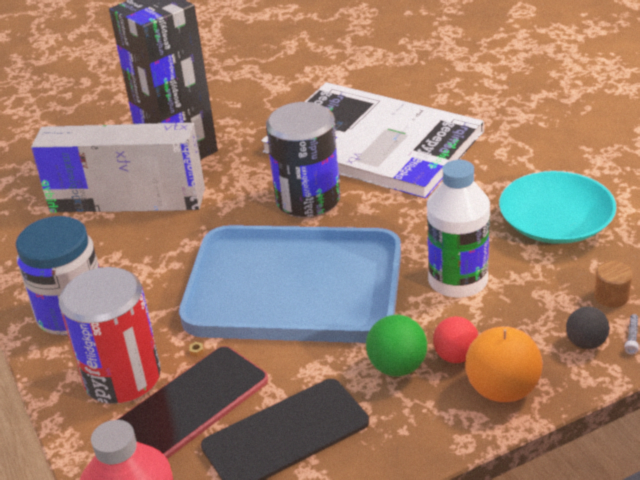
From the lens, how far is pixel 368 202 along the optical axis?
1.23m

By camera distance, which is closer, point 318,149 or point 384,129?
point 318,149

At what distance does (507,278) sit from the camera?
3.655 feet

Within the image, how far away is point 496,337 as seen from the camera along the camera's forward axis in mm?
959

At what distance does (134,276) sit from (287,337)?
6.57 inches

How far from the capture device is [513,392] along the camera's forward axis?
3.118 feet

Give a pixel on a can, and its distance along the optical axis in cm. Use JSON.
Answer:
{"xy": [303, 159], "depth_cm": 116.7}

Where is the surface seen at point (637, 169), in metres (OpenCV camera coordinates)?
(0.360, -0.080, 1.245)

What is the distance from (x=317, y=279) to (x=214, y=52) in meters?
0.53

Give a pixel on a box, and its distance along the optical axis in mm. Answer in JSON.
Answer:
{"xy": [164, 66], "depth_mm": 1229}

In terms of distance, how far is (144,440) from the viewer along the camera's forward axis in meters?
0.97

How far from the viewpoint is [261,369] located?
1.03 meters

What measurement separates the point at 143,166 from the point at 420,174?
310mm

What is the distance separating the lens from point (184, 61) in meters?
1.25

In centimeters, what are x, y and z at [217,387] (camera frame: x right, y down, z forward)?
(-9.4, 13.6, 101.2)

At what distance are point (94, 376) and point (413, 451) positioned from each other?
0.29 metres

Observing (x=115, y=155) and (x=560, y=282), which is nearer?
(x=560, y=282)

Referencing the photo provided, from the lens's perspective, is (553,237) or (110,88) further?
(110,88)

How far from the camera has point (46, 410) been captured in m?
1.02
